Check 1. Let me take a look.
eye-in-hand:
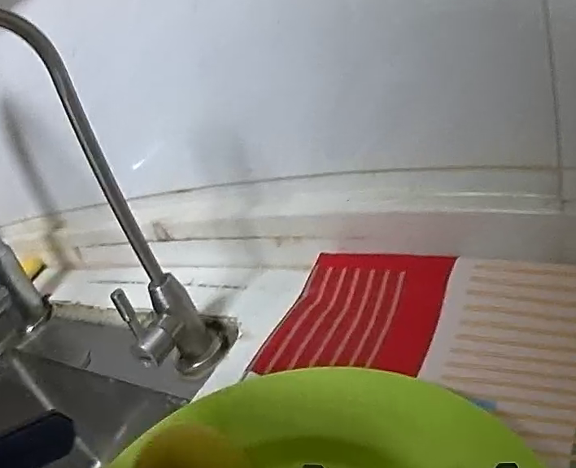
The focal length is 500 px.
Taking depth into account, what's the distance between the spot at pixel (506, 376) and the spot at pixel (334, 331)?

9.6 cm

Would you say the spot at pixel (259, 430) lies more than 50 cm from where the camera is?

no

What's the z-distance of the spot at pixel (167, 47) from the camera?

32.6 cm

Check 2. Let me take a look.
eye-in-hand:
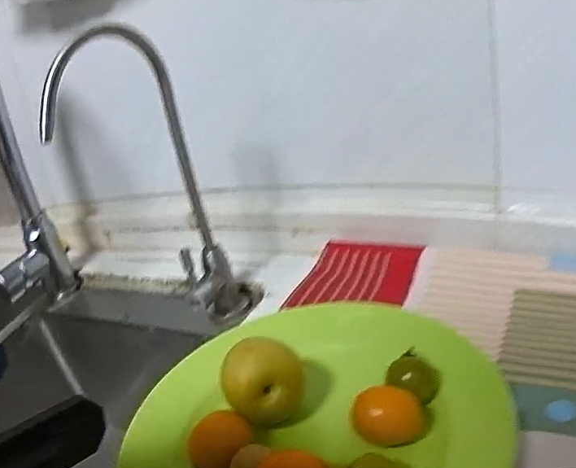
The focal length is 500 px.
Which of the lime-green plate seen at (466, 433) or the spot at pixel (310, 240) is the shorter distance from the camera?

the lime-green plate seen at (466, 433)

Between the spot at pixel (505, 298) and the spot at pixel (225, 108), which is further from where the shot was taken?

the spot at pixel (225, 108)

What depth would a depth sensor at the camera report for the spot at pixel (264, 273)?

46.2 cm

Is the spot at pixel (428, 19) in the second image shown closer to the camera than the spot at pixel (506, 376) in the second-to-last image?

no

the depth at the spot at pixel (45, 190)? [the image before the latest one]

52.0 cm

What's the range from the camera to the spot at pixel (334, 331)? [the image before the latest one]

26.4 cm

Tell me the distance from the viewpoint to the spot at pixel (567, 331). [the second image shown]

28.9 cm

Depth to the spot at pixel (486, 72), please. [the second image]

33.9 cm

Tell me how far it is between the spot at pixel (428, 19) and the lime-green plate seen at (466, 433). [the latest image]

28.8 cm

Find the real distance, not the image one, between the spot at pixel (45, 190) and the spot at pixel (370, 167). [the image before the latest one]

39.3 cm

